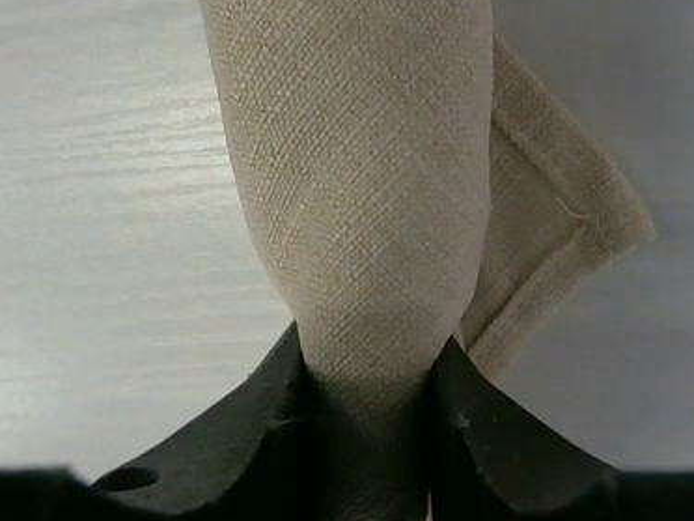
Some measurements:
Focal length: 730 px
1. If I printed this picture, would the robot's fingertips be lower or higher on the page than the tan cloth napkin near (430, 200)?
lower
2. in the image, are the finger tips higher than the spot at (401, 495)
yes
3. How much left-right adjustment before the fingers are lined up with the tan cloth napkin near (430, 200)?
0.3 inches to the right
